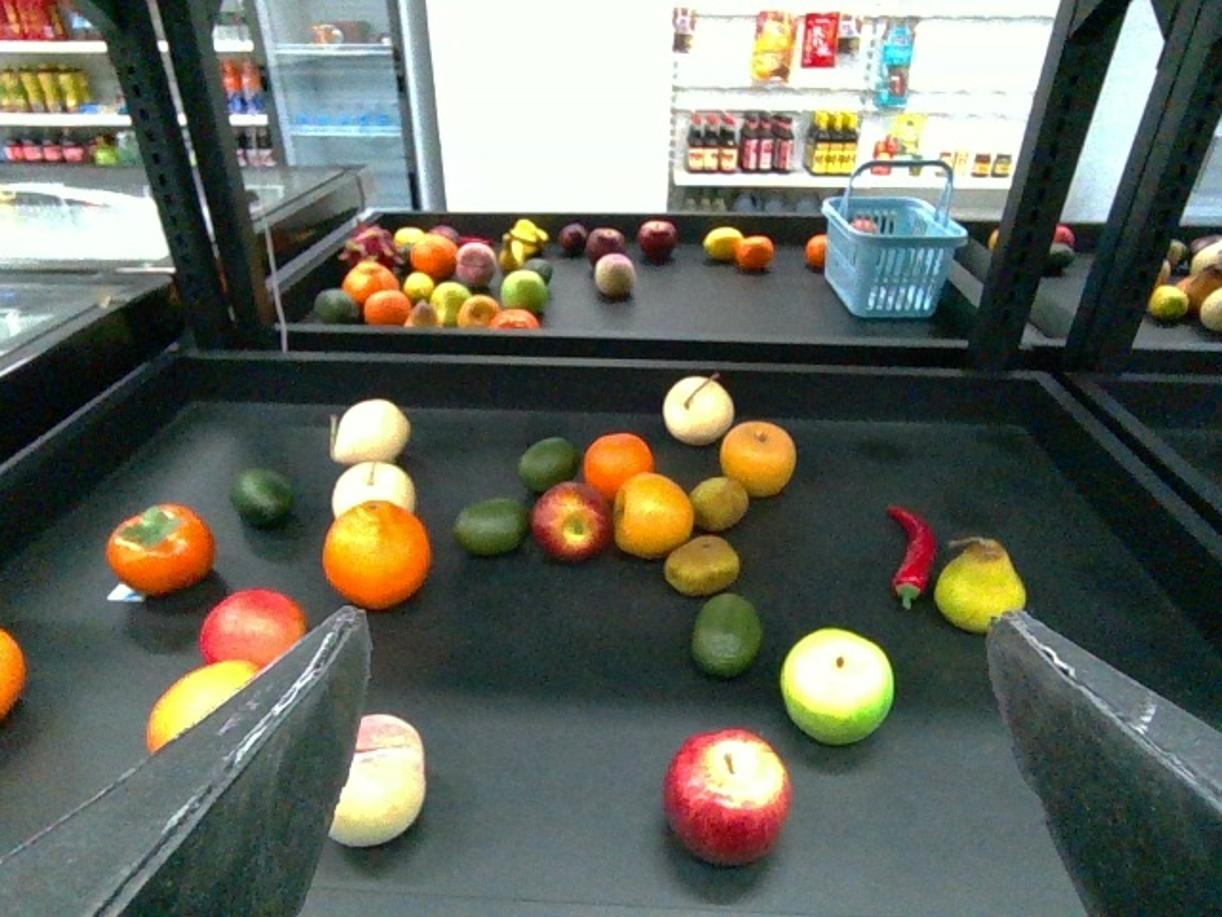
If the red chili near (915,551) is to end up where the red apple near (726,791) is now, must it go right or left in the camera view? -> left
If things can only be pushed leftward in the camera's view, which of the yellow pear near (978,583) or the red apple near (726,791) should be pushed to widen the gap between them? -> the red apple
Splitting the image down the middle and listing items per half, on which half's list, left or right, does the yellow pear near (978,583) not appear? -> left
Suppose you skip the red apple near (726,791) except when it is nearer the camera than the red chili near (915,551). Do you skip the red apple near (726,791)? -> no
Turn the image upside down: which of the red apple near (726,791) or the yellow pear near (978,583) would now appear lower? -> the yellow pear
